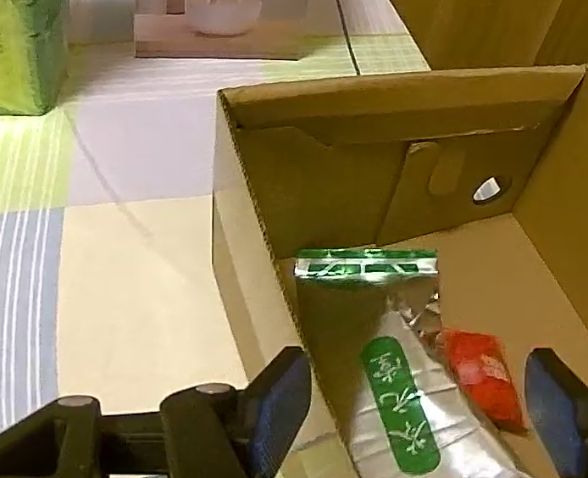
1. Camera distance of the point at (452,147)?
About 33.5 centimeters
2. I want to know how far the point at (125,435) is from the camera.
About 9.7 centimeters
3. How much more distant than the point at (259,445) is the point at (65,249)?
About 26.3 centimeters
